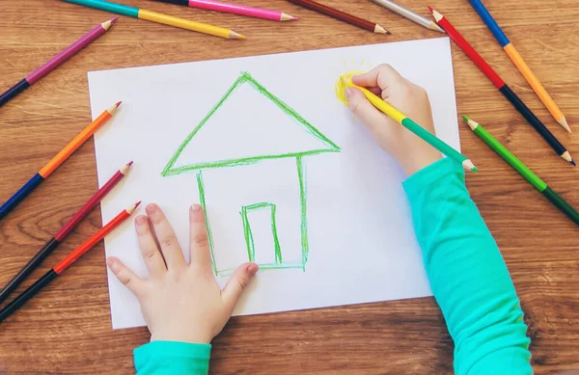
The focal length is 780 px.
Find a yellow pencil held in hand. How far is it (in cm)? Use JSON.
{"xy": [413, 126], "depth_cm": 59.5}
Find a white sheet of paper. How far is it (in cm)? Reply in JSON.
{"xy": [260, 127], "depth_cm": 63.9}
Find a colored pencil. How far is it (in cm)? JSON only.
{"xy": [502, 86], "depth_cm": 64.1}
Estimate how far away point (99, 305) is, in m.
0.632
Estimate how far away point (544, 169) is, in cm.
64.6
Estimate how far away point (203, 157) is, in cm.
63.7
